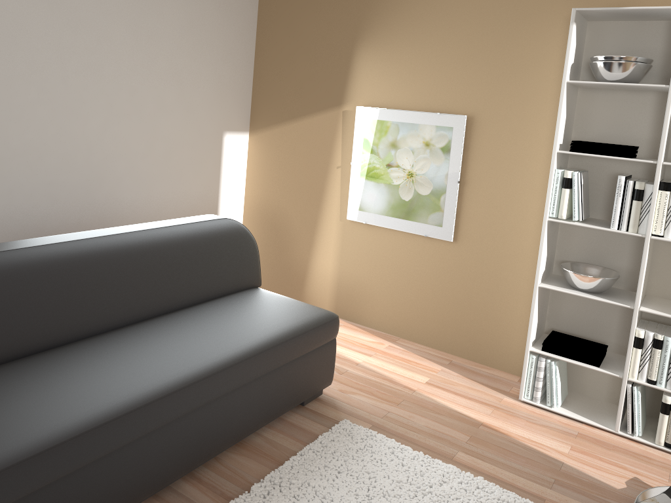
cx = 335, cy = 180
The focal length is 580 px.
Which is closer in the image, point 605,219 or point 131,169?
point 605,219

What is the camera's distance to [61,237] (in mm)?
2600

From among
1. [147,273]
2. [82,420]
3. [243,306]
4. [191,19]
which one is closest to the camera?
[82,420]

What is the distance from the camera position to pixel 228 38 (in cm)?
433

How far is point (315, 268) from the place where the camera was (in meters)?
4.37

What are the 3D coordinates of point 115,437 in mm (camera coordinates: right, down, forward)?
(-725, 848, 1902)

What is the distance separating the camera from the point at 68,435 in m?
1.77

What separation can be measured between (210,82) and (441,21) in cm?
172

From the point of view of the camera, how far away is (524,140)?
3459 millimetres

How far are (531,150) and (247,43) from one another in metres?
2.32

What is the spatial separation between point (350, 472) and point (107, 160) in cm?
235

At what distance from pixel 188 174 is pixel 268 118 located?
0.78 metres

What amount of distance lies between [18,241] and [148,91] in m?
1.58

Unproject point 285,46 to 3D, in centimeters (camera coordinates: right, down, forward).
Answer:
(-38, -103, 442)

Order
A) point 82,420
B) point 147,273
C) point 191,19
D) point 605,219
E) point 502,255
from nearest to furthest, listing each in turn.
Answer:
point 82,420 < point 147,273 < point 605,219 < point 502,255 < point 191,19

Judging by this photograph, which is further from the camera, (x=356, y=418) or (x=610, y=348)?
(x=610, y=348)

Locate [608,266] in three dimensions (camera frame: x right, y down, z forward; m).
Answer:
(1.53, 0.49, 3.23)

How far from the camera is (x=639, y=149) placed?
3117mm

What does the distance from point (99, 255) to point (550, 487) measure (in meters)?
2.22

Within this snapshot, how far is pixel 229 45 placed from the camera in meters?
4.34

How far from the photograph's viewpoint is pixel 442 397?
3200 mm

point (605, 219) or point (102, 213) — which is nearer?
point (605, 219)

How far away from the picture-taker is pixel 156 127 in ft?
12.8
